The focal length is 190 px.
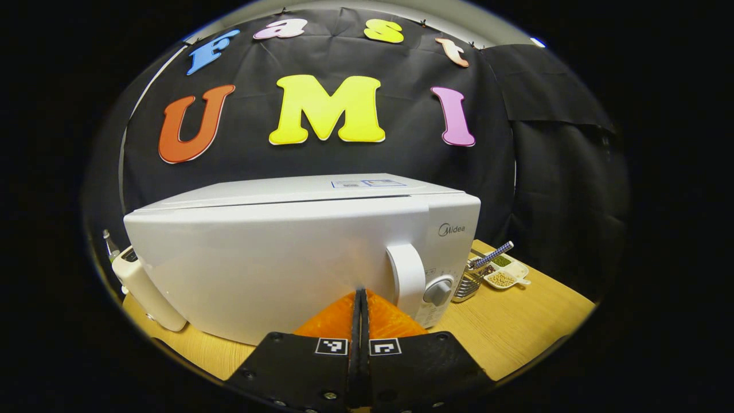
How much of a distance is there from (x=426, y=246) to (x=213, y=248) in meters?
0.17

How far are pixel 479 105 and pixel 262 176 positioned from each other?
888 mm

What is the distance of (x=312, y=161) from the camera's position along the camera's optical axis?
478 mm

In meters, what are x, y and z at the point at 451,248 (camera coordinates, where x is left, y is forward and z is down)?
(-0.079, 0.155, 0.042)

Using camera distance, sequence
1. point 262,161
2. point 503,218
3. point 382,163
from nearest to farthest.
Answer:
point 262,161
point 382,163
point 503,218

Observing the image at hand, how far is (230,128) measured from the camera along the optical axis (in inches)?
14.33

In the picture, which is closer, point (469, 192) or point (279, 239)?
point (279, 239)

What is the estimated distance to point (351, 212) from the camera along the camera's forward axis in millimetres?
119

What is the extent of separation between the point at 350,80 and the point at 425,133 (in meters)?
0.32

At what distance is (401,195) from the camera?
15.1cm

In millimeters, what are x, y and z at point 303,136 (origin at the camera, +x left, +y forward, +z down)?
(174, 455, -230)

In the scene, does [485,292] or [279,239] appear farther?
[485,292]

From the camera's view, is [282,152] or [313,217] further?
[282,152]

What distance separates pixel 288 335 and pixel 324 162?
486mm

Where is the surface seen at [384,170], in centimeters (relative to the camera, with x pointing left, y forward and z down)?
(-5.6, 53.5, -13.3)

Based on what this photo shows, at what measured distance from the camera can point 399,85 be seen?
0.50 metres

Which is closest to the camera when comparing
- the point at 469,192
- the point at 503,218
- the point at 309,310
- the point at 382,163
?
the point at 309,310

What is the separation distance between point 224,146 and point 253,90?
0.696 ft

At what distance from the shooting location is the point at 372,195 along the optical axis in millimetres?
149

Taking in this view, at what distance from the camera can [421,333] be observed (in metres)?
0.07

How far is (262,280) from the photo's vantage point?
4.48 inches

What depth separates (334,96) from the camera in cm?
45.2

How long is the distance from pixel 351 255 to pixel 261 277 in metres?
0.07
